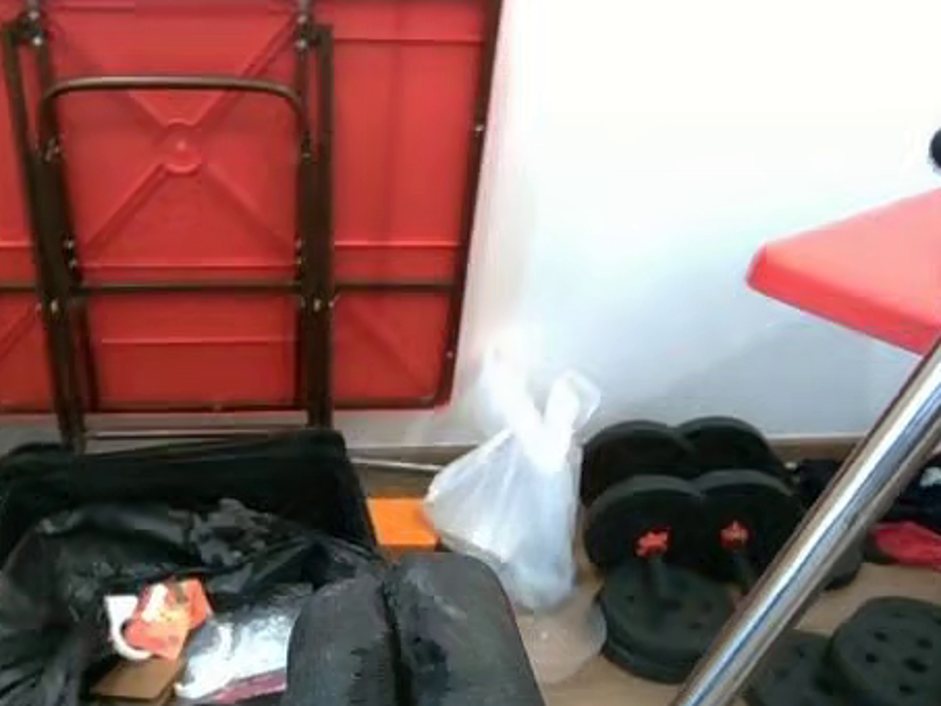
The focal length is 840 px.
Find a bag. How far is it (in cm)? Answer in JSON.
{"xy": [503, 505], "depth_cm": 137.3}
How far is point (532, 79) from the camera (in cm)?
124.7
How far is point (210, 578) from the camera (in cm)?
107.9
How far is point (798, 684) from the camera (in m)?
1.211
